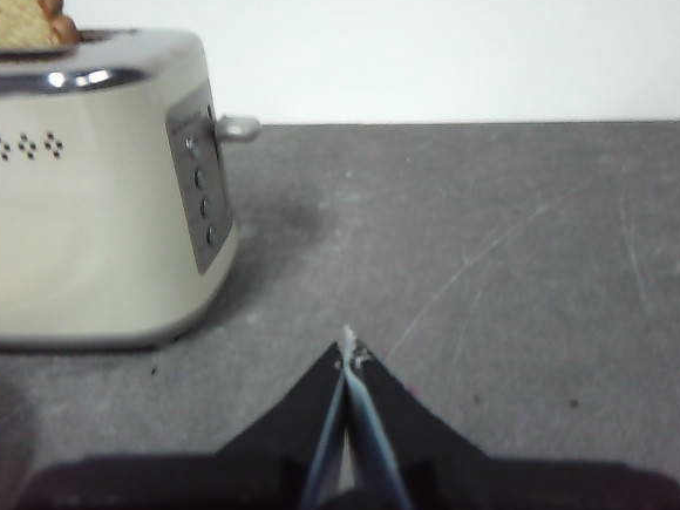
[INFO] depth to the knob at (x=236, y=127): 356 millimetres
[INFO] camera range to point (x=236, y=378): 327 millimetres
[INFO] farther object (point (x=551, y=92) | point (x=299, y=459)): point (x=551, y=92)
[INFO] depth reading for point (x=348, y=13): 686 millimetres
